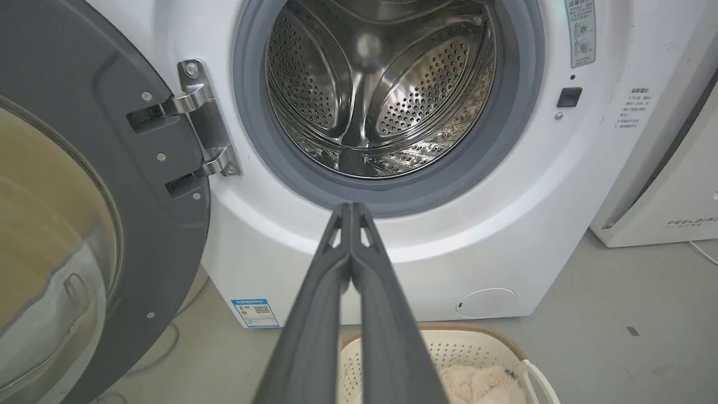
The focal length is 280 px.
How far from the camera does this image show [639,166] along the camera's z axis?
591 millimetres

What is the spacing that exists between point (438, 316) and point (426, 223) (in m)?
0.251

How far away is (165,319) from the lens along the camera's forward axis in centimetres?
33.6

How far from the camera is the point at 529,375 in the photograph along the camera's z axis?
37.9 cm

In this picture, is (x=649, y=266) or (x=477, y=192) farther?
(x=649, y=266)

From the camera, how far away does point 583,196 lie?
365mm

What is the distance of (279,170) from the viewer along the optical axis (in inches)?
14.26

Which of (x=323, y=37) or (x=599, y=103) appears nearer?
(x=599, y=103)

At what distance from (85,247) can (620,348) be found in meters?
0.845

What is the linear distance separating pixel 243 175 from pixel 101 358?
25.8 cm

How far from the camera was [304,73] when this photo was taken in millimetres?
646

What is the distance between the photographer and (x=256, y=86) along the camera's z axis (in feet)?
0.982

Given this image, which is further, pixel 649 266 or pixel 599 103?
pixel 649 266

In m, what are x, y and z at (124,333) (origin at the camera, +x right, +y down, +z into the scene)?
(-0.261, 0.157, 0.299)

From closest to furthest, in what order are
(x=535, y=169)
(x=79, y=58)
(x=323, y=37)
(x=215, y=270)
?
(x=79, y=58) < (x=535, y=169) < (x=215, y=270) < (x=323, y=37)

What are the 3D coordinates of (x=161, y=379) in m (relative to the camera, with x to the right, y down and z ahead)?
(-0.401, 0.381, 0.546)

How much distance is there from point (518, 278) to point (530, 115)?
0.988 ft

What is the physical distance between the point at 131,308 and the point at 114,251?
3.28 inches

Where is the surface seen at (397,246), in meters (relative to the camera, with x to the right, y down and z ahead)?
(0.069, 0.085, 0.451)

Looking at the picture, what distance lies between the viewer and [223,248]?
426mm

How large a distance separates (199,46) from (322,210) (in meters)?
0.247

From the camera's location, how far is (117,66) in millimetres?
218

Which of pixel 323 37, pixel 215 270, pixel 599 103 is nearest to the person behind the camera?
pixel 599 103
